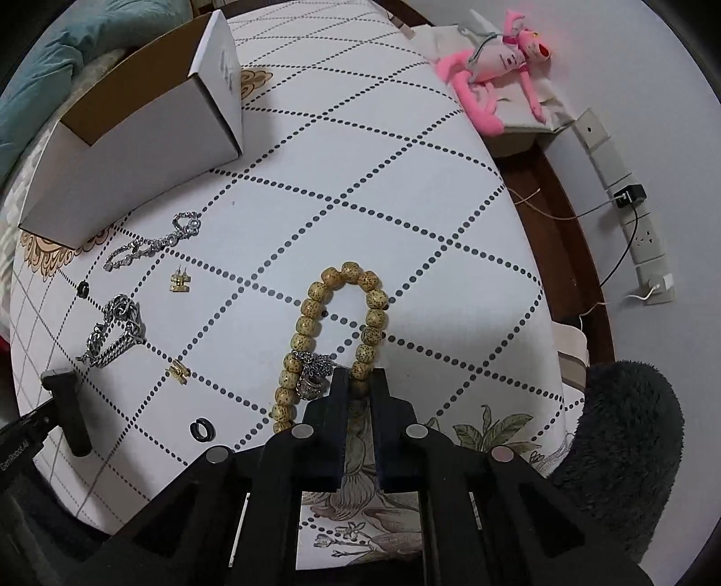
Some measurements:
Let me check the distance from the surface at (416, 240) to the surface at (534, 310). Report lengths in cm. Just the number.
7.4
How far away from the viewer does the surface at (339, 430) sit? Report lengths in cm. Just the number.
7.8
How far away does the surface at (416, 240) sit from the point where this was shot? Report lengths in cm. Just the number.
13.2
Depth reading at the surface at (380, 230)? Report lengths in cm. Just the number.
13.3
Quick one: depth of the surface at (534, 310)? Report lengths in cm. Just the number.
12.7
the surface at (123, 357) further than 8 cm from cam
Yes.
Could you estimate how far the surface at (135, 184) is from the camera? Report lengths in cm. Just the number.
11.9
